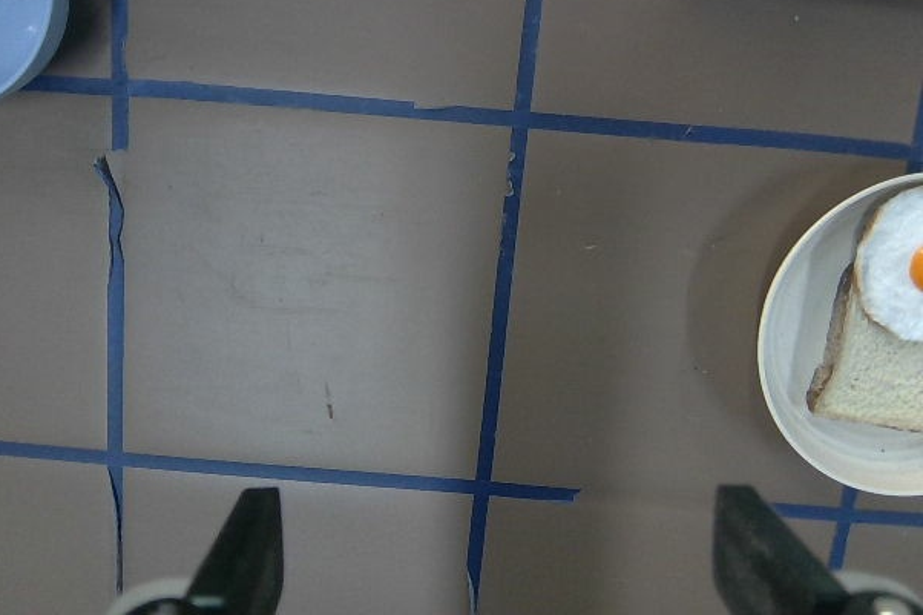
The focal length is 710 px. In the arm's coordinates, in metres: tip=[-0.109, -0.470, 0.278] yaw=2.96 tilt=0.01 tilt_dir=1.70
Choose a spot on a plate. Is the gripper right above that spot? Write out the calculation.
Plate: pixel (870, 457)
Going straight down, the gripper lands at: (458, 287)
Offset right in the image ≈ 0.259 m
Offset up in the image ≈ -0.113 m
Image right, in the arm's axes = (cos(yaw), sin(yaw)) = (cos(2.96), sin(2.96)) = (-0.984, 0.181)
Image up, in the arm's axes = (-sin(yaw), cos(yaw)) = (-0.181, -0.984)
Move = offset right × image right + offset up × image up = 0.259 × (-0.984, 0.181) + (-0.113) × (-0.181, -0.984) = (-0.234, 0.158) m
Target = tip + move = (-0.109, -0.470) + (-0.234, 0.158) = (-0.343, -0.312) m
Distance to move = √((-0.234)² + 0.158²) = 0.282 m
Lined up (within 0.02 m)? 0.282 ≥ 0.02, so no
